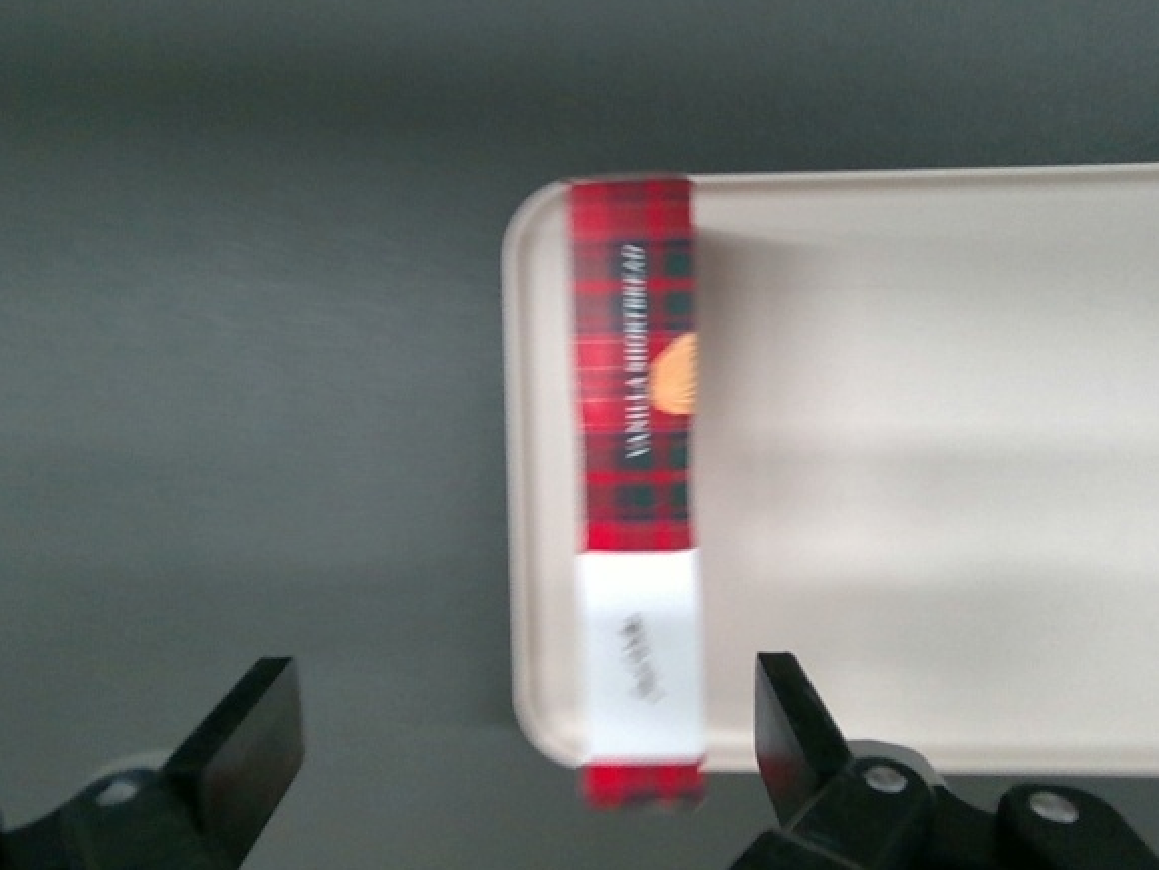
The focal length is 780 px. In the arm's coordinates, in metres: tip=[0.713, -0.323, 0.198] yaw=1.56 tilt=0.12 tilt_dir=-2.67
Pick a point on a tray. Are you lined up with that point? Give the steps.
Tray: pixel (937, 461)
Where the gripper would land: (575, 499)
Gap right in the image ≈ 0.161 m
Gap up in the image ≈ 0.017 m
Image right, in the arm's axes = (cos(yaw), sin(yaw)) = (cos(1.56), sin(1.56)) = (0.011, 1.000)
Image up, in the arm's axes = (-sin(yaw), cos(yaw)) = (-1.000, 0.011)
Move = gap right · image right + gap up · image up = 0.161 · (0.011, 1.000) + 0.017 · (-1.000, 0.011) = (-0.015, 0.161) m
Goal = tip + move = (0.713, -0.323) + (-0.015, 0.161) = (0.698, -0.162) m
Distance to move = √((-0.015)² + 0.161²) = 0.162 m
Lined up (within 0.02 m)? 0.162 ≥ 0.02, so no
